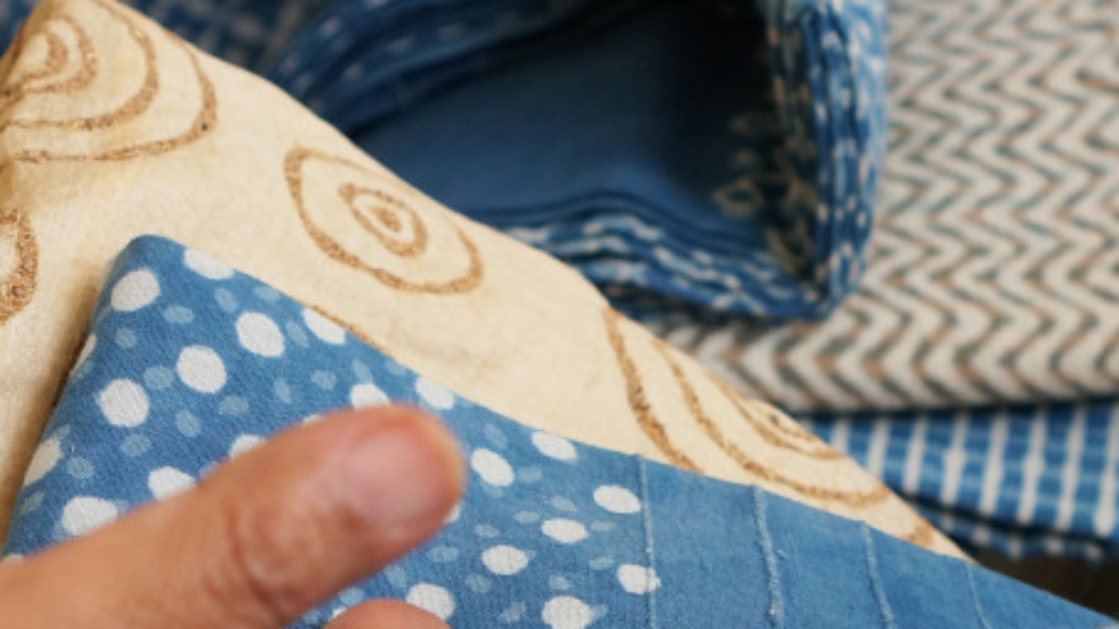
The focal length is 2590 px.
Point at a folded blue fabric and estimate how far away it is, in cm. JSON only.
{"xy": [639, 57], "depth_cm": 61.5}
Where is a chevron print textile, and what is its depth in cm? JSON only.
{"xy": [1004, 129], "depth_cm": 61.5}
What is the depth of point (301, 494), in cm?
35.2
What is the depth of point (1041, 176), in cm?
60.4
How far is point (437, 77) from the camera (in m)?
0.62
